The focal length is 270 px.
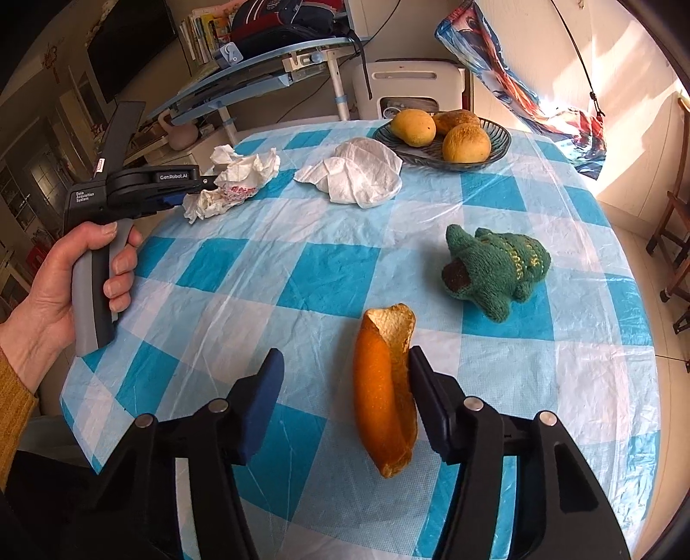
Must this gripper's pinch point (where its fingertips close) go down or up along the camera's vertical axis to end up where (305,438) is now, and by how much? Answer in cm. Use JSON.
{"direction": "down", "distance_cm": 3.3}

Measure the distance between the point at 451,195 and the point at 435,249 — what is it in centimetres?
6.6

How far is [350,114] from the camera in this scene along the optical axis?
844 millimetres

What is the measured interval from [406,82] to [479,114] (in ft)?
0.805

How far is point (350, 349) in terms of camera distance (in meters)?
0.134

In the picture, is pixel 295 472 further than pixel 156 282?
No

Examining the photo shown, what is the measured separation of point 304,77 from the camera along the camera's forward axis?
592 millimetres

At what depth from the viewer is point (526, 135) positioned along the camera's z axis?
242 millimetres

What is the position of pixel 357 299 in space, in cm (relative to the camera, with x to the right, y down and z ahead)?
(0.7, 0.6, 15.1)

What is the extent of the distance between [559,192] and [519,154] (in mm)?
74

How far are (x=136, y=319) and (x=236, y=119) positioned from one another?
4.595 feet

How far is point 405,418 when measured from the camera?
0.095 meters

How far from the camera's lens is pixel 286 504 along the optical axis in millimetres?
89

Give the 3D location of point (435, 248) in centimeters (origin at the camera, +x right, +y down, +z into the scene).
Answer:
(5.8, -2.6, 16.3)

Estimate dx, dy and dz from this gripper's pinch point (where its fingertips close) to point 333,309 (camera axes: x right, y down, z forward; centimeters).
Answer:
(-0.8, -2.5, 2.1)

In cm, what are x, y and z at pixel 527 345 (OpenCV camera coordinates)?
(9.4, 2.9, 11.0)

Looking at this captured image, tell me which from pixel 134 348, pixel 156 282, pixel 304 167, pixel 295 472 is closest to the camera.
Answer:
pixel 295 472

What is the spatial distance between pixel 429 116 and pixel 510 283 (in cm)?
23.0

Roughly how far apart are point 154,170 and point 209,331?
0.429ft

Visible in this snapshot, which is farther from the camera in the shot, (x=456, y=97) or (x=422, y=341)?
(x=456, y=97)

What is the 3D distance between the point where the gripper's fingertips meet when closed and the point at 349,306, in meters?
0.033

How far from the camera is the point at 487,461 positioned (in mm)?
49

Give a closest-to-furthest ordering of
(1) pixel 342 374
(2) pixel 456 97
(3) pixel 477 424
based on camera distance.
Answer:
(3) pixel 477 424, (1) pixel 342 374, (2) pixel 456 97

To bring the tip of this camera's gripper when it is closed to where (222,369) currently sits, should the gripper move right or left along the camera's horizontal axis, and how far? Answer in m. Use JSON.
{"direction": "left", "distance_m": 0.073}

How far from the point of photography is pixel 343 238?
7.32 inches

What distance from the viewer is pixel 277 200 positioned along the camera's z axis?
9.25 inches

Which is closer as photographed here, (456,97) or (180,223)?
(180,223)
